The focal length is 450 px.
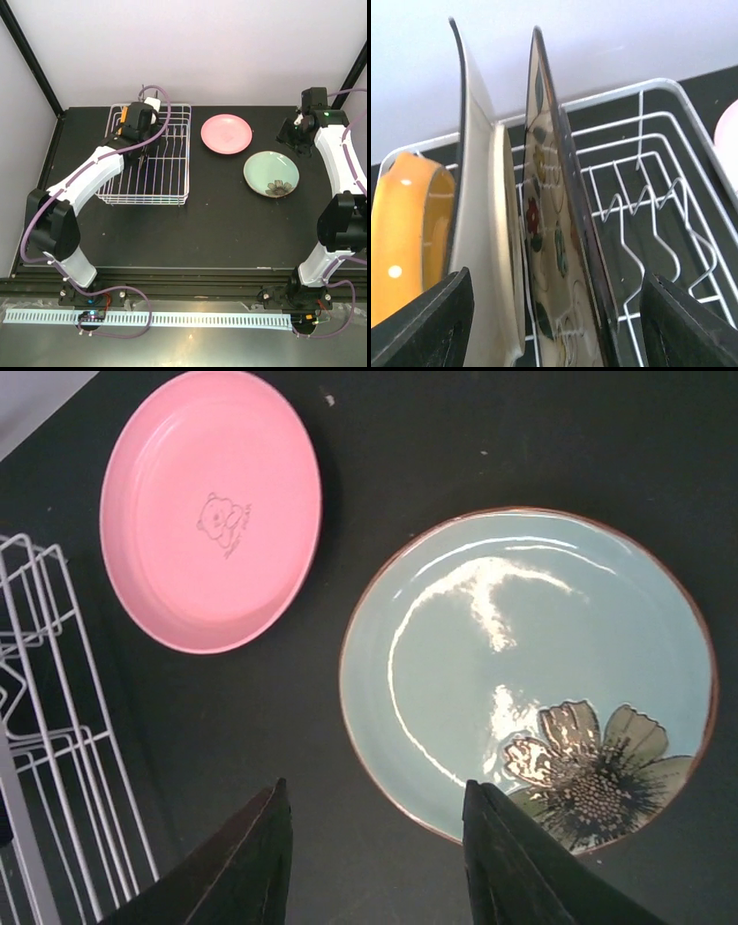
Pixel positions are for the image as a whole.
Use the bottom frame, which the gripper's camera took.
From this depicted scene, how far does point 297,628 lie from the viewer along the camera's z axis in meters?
0.325

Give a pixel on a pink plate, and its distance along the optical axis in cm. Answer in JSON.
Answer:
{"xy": [213, 509], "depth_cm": 34.3}

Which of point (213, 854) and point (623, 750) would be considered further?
point (623, 750)

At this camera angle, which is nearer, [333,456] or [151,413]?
[333,456]

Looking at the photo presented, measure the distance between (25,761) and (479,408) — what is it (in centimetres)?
49.3

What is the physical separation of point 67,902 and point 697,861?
520 millimetres

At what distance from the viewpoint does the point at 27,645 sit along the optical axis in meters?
0.431

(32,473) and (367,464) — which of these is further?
(32,473)

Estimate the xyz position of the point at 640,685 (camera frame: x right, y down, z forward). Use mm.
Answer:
(146, 19, 235)

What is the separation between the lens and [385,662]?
28.9 centimetres

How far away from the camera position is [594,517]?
0.815 feet

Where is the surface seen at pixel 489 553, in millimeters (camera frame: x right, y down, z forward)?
(72, -56, 259)

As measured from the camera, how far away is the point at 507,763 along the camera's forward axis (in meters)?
0.267

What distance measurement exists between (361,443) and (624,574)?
18.1 centimetres

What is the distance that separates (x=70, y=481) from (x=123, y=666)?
17.8 cm

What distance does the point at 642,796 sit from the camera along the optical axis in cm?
23.1

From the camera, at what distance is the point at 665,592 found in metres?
0.221

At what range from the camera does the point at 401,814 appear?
30.3 centimetres

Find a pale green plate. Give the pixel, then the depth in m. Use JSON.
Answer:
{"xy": [519, 673], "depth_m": 0.262}
